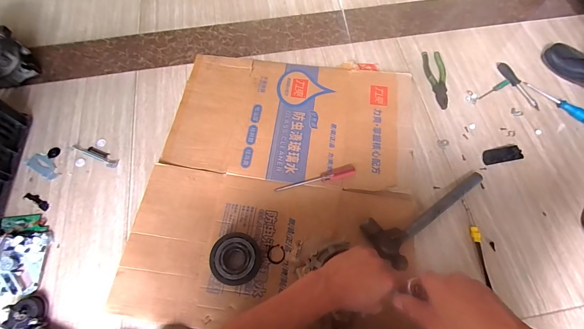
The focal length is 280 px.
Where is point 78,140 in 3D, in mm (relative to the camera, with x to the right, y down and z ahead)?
(-516, -59, 686)

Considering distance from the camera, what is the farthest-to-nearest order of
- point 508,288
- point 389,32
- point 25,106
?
point 389,32, point 25,106, point 508,288

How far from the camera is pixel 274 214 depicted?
642mm

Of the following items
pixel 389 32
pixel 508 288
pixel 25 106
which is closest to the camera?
pixel 508 288

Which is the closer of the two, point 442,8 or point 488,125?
point 488,125

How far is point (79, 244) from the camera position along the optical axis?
60.5cm

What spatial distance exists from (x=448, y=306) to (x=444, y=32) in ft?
2.87

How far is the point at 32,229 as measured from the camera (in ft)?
1.93

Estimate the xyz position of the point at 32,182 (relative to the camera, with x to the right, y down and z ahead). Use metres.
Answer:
(-0.574, 0.040, 0.626)

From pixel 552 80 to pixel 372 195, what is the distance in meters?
0.66

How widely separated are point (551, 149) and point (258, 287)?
798mm

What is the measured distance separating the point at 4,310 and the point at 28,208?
198 millimetres

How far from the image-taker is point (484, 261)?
0.62 metres

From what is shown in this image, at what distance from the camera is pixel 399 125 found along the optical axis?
28.86 inches

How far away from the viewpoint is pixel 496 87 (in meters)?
0.80

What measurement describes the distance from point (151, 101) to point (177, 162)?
0.747 ft

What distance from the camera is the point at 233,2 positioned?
37.33 inches

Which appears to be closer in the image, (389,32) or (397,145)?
(397,145)

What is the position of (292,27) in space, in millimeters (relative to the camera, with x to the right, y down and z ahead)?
(1, -430, 890)

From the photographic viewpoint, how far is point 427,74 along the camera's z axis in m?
0.81

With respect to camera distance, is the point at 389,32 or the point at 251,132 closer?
the point at 251,132

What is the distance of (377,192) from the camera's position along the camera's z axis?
663mm

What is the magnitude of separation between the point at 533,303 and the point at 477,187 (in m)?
0.26
